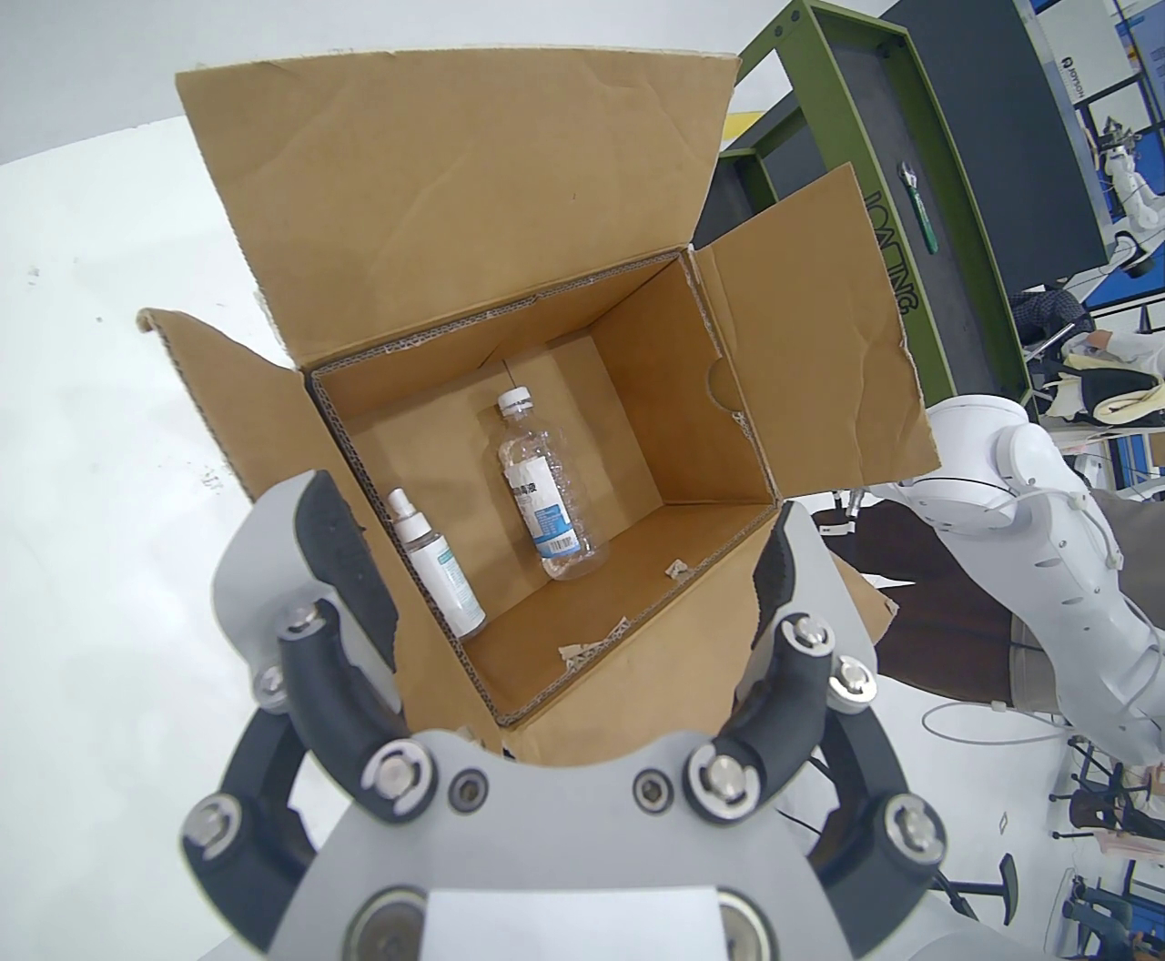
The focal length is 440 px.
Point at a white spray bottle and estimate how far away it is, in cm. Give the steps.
Pixel: (436, 564)
Edges: (395, 488), (471, 633)
Size in the image = √((471 − 395)² + (633 − 488)²) = 164 px
Physical size ≈ 13.7 cm
Depth = focal length × physical size / size in the image = 440 × 13.7 / 164 = 36.8 cm
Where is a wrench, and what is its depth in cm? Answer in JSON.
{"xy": [918, 206], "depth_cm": 66.3}
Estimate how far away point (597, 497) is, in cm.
47.8
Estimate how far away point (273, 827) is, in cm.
6.7
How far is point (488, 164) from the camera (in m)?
0.209
